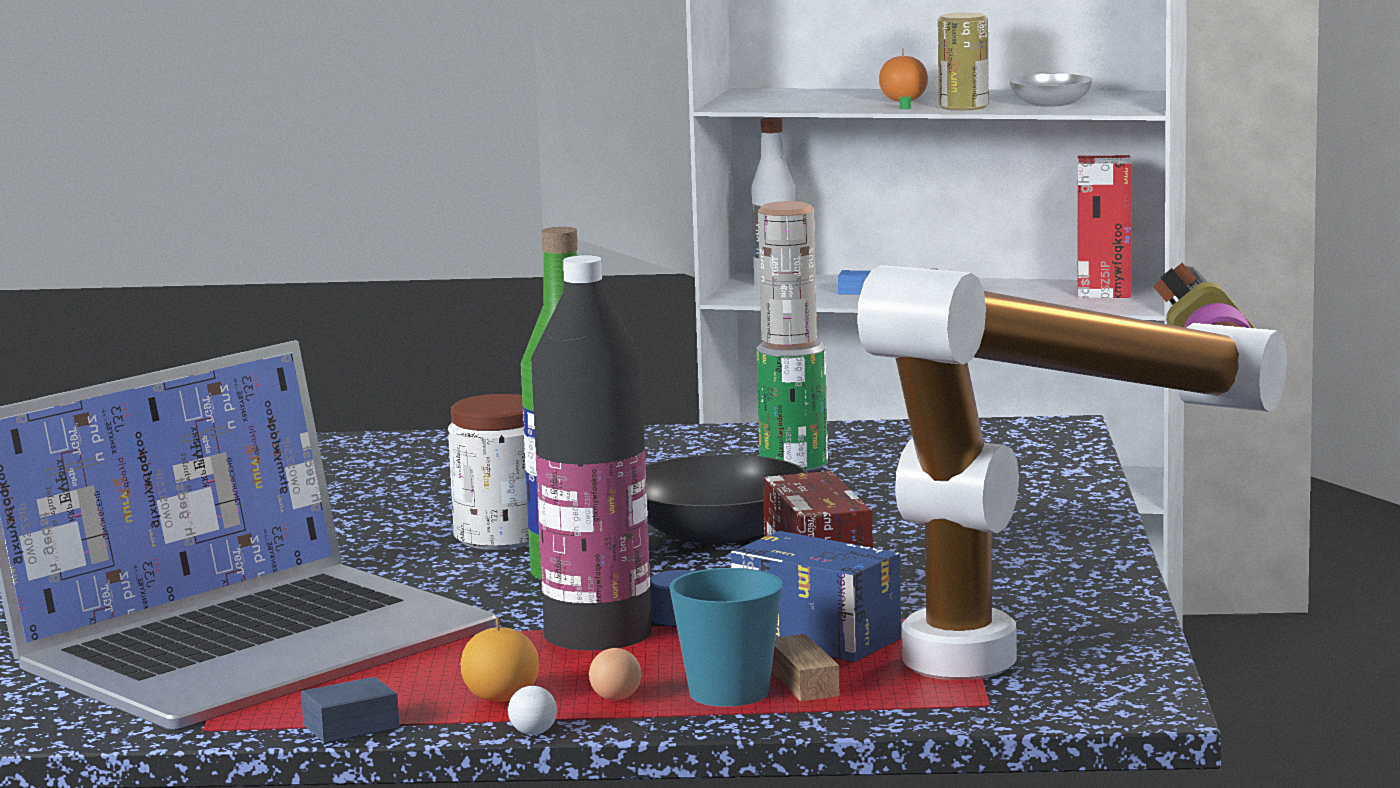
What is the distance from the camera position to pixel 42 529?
250.4 centimetres

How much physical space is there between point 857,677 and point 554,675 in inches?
9.36

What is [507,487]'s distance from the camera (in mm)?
2745

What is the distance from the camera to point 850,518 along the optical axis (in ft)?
8.391

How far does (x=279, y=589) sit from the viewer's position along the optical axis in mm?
2629

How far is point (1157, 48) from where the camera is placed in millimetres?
4177

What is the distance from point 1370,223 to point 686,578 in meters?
2.864

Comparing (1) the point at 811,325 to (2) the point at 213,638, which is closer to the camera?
(2) the point at 213,638

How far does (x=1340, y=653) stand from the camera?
434.9cm

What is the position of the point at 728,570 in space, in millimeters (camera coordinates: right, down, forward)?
(22, 136, 2395)

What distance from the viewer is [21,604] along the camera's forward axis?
2.487 metres

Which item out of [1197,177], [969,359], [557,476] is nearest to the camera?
[969,359]

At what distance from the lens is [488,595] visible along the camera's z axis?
2.637m

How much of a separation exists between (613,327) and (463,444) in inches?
13.55

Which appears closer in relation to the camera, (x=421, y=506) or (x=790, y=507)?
(x=790, y=507)

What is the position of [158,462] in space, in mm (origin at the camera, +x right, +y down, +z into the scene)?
(-451, 57, 2580)

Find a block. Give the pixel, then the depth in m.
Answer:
(350,709), 2.303 m

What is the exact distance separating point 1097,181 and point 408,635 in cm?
186.0

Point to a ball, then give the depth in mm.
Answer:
(532,710), 2287 mm
